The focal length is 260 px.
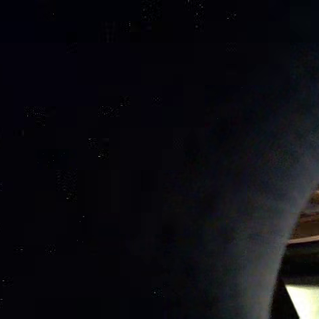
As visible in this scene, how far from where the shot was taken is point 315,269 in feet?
0.815

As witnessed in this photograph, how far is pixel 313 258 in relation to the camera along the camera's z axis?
0.252 meters

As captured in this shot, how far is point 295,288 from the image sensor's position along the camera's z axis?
0.246 meters

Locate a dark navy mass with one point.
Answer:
[116,160]

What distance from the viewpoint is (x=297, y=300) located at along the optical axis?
0.241 m
